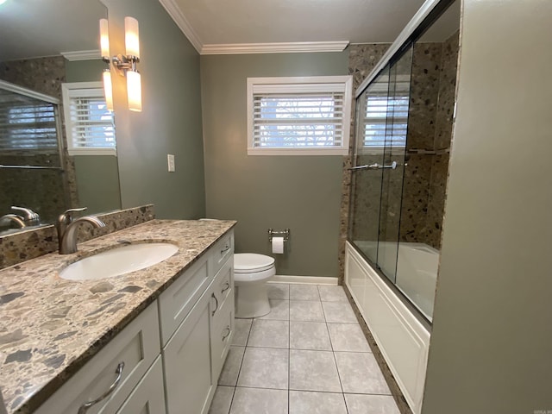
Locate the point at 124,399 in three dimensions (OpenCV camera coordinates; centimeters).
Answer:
(-34, 43, 51)

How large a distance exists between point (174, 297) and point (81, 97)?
3.35ft

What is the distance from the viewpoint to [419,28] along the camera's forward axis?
1275 millimetres

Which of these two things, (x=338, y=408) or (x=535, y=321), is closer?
(x=535, y=321)

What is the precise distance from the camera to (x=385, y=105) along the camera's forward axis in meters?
1.91

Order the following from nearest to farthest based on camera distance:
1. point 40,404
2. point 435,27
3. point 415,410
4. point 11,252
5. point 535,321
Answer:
point 40,404 → point 535,321 → point 11,252 → point 415,410 → point 435,27

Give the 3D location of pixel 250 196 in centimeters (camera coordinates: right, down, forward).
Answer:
(-27, -11, 244)

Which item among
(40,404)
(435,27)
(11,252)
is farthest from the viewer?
(435,27)

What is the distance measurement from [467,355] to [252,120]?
227 cm

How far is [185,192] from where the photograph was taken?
2043 millimetres

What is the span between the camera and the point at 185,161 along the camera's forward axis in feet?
6.59

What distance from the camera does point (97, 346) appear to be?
419mm

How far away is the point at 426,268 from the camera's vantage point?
187cm

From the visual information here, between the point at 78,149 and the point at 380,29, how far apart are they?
2.39 metres

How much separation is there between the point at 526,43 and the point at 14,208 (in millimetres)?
1503

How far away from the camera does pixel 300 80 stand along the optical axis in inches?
89.0

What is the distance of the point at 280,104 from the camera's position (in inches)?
91.7

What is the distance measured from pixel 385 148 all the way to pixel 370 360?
1557 millimetres

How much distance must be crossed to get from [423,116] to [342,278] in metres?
1.77

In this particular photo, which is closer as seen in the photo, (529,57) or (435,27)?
(529,57)

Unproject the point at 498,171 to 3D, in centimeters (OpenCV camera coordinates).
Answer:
(55, -9, 56)

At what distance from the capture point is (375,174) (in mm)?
2031

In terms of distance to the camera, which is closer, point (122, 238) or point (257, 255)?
point (122, 238)
